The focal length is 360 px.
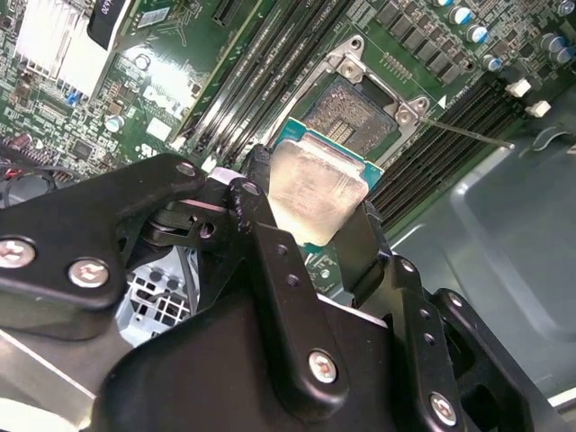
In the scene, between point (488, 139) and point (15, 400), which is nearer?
point (15, 400)

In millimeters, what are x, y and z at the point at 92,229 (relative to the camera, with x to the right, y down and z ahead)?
(-38, 3, 69)

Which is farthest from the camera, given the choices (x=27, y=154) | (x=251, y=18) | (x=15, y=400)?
(x=27, y=154)

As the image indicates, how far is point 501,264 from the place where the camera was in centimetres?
19.4

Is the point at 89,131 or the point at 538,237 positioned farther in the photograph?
the point at 89,131

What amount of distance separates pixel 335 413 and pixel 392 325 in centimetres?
3.6

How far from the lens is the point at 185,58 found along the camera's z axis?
8.15 inches

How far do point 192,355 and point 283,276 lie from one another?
2.6cm

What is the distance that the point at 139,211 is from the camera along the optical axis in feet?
0.274

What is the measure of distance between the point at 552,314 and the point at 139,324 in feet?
0.738

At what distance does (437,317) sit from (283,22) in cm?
17.0

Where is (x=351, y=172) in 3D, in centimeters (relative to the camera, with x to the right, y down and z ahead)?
(2.6, -1.7, 14.2)

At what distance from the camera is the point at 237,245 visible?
9.5 cm

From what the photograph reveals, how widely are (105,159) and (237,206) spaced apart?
181 millimetres

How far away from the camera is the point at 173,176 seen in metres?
0.098

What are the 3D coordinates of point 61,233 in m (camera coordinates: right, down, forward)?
(-0.041, 0.003, 0.064)

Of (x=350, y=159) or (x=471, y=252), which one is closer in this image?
(x=350, y=159)

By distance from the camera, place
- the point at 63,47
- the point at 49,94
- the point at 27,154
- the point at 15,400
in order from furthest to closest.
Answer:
the point at 27,154 → the point at 49,94 → the point at 63,47 → the point at 15,400

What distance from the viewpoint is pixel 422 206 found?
0.262 meters

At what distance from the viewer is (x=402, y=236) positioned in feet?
0.894

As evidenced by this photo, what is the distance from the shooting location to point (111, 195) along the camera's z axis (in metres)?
0.080

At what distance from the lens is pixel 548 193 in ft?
0.640

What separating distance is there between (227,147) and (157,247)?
0.147 meters
